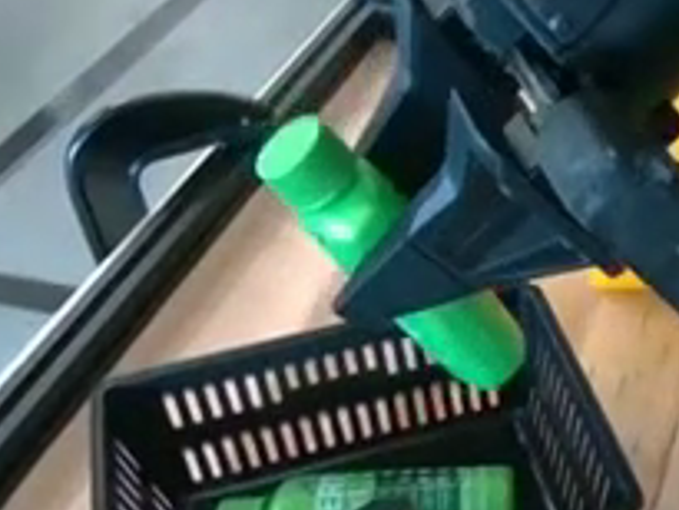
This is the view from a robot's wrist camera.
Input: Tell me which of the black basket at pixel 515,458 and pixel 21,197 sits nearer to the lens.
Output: the black basket at pixel 515,458
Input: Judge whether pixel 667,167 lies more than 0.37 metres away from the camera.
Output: no
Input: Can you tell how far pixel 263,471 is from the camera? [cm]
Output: 40.0 centimetres
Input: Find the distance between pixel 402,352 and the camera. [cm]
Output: 39.0 centimetres
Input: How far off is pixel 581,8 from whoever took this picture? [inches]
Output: 10.0 inches
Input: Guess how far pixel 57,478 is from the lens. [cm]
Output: 42.8 centimetres
